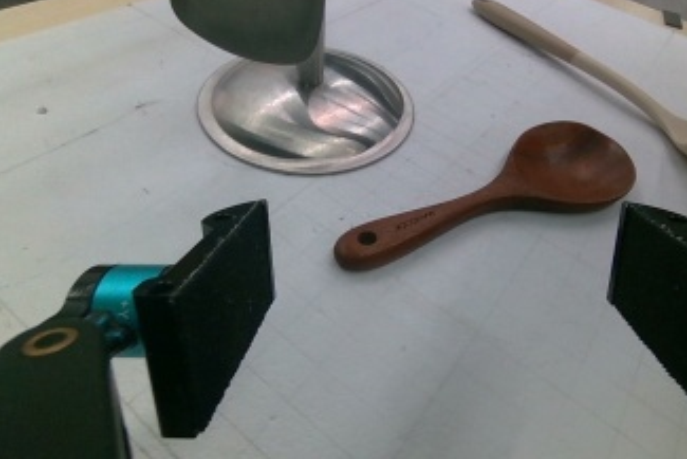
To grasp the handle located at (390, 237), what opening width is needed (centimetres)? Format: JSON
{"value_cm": 1.8}
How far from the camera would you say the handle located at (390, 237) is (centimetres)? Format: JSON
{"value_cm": 23.6}
